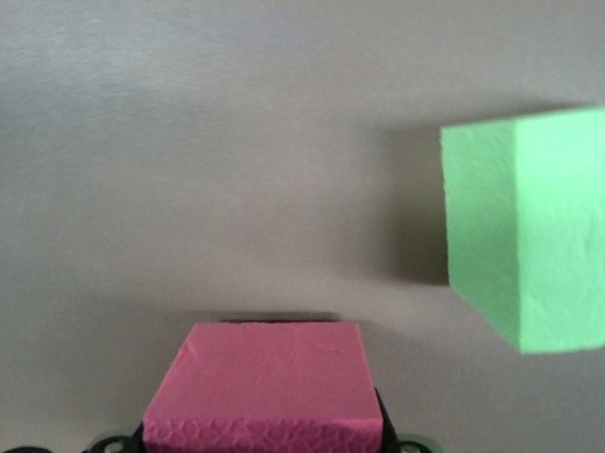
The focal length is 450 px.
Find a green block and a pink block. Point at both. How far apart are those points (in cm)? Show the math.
Green block: at (558, 198), depth ≈ 10.6 cm
Pink block: at (264, 417), depth ≈ 11.0 cm
Difference across the image ≈ 8.8 cm
Depth difference = 11.0 - 10.6 = 0.4 cm
Distance = √(difference across the image² + depth difference²) = √(8.8² + 0.4²) = 8.8 cm
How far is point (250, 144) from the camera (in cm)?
16.4
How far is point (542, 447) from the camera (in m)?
0.19
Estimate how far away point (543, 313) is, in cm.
11.3
